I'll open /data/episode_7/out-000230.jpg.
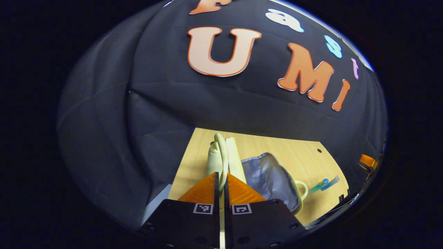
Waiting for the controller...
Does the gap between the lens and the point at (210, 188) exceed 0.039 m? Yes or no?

yes

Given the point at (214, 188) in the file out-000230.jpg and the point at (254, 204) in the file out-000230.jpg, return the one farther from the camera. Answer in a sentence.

Ranking the point at (214, 188) in the file out-000230.jpg and the point at (254, 204) in the file out-000230.jpg by depth, the farther comes out as the point at (214, 188) in the file out-000230.jpg.

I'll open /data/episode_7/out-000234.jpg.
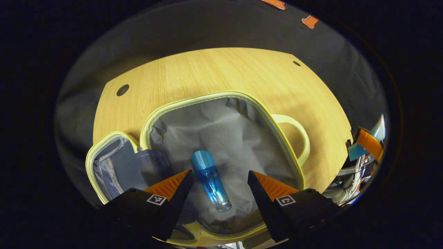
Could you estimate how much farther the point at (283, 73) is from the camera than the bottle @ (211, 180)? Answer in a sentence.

The range offset of the point at (283, 73) beyond the bottle @ (211, 180) is 0.212 m.

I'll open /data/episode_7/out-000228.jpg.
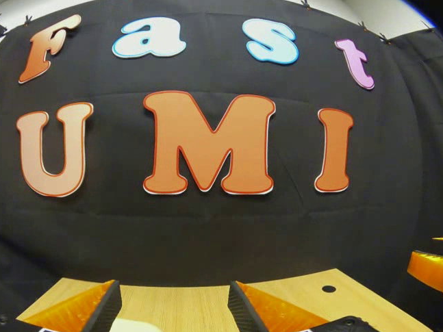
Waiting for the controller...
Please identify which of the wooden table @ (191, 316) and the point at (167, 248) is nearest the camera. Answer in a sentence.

Between the wooden table @ (191, 316) and the point at (167, 248), the one that comes first in depth is the wooden table @ (191, 316).

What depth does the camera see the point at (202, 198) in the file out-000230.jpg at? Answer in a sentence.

The point at (202, 198) in the file out-000230.jpg lies at roughly 0.063 m from the camera.

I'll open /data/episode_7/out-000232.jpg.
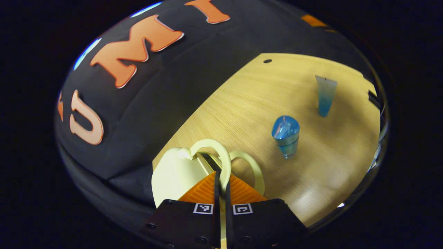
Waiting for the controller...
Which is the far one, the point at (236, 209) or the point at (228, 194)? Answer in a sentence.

In this photo, of the point at (236, 209) and the point at (228, 194), the more distant one is the point at (228, 194).

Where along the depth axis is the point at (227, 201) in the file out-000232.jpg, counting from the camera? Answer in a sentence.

The distance between the lens and the point at (227, 201) in the file out-000232.jpg is 0.068 m.

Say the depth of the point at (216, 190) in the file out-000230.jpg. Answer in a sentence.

The point at (216, 190) in the file out-000230.jpg appears at a camera distance of 0.075 m.

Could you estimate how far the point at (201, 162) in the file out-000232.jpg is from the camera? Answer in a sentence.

From where the picture was taken, the point at (201, 162) in the file out-000232.jpg is about 0.153 m away.

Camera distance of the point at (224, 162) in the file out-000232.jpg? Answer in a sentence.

The point at (224, 162) in the file out-000232.jpg sits 0.114 m from the camera.

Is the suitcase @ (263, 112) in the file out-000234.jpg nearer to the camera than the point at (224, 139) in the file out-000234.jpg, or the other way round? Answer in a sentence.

Between the point at (224, 139) in the file out-000234.jpg and the suitcase @ (263, 112) in the file out-000234.jpg, the one that comes first in depth is the suitcase @ (263, 112) in the file out-000234.jpg.

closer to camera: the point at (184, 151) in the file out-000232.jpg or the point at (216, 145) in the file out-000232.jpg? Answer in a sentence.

Between the point at (184, 151) in the file out-000232.jpg and the point at (216, 145) in the file out-000232.jpg, the one that comes first in depth is the point at (216, 145) in the file out-000232.jpg.

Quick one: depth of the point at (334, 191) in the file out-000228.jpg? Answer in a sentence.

The distance between the lens and the point at (334, 191) in the file out-000228.jpg is 0.644 m.

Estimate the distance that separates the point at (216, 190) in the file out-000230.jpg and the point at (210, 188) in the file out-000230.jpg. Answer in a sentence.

The estimated distance from the point at (210, 188) in the file out-000230.jpg to the point at (216, 190) in the file out-000230.jpg is 0.007 m.

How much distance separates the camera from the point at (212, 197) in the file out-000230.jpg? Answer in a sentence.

The scene depth at the point at (212, 197) in the file out-000230.jpg is 0.065 m.

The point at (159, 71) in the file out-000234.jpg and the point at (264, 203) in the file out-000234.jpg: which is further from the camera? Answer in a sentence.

Comparing the point at (159, 71) in the file out-000234.jpg with the point at (264, 203) in the file out-000234.jpg, the object at greater depth is the point at (159, 71) in the file out-000234.jpg.

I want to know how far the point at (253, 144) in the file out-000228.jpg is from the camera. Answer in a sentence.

The scene depth at the point at (253, 144) in the file out-000228.jpg is 0.626 m.

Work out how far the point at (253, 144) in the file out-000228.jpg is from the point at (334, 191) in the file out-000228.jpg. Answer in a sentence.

The vector from the point at (253, 144) in the file out-000228.jpg to the point at (334, 191) in the file out-000228.jpg has a length of 0.320 m.

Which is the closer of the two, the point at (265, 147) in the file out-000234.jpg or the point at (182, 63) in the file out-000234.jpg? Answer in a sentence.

The point at (265, 147) in the file out-000234.jpg and the point at (182, 63) in the file out-000234.jpg differ in depth, and the closer of them is the point at (265, 147) in the file out-000234.jpg.

